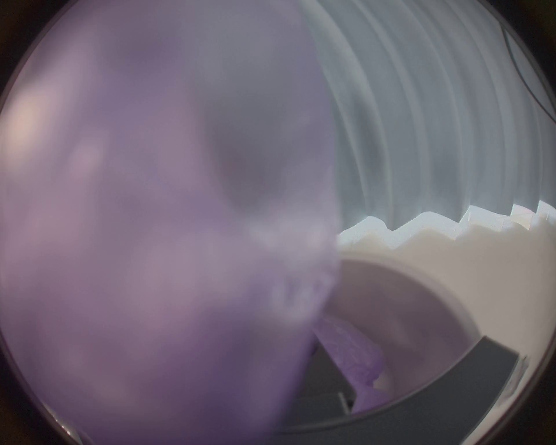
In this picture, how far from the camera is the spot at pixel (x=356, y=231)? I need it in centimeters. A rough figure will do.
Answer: It's 50 centimeters away.
